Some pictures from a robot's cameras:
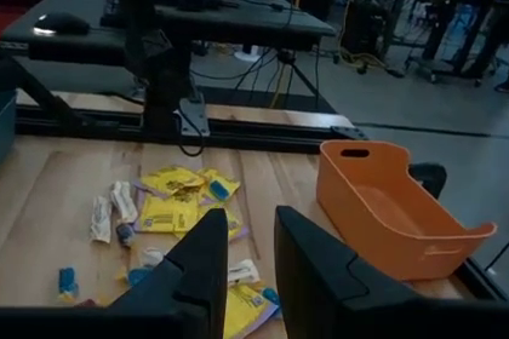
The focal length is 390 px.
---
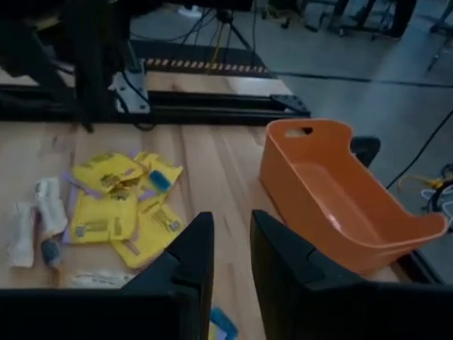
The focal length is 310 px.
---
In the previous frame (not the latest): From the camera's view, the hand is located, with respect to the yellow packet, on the right.
